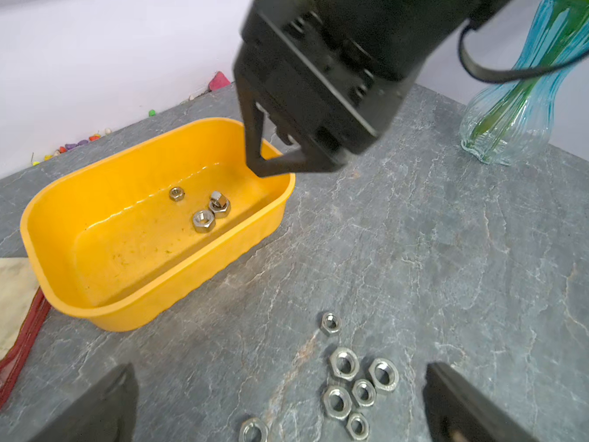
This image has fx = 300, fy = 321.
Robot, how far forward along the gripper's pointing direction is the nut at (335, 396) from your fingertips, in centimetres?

Around 9.3 cm to go.

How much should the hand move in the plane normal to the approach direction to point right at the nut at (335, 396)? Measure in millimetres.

Move the gripper 49 mm right and 153 mm down.

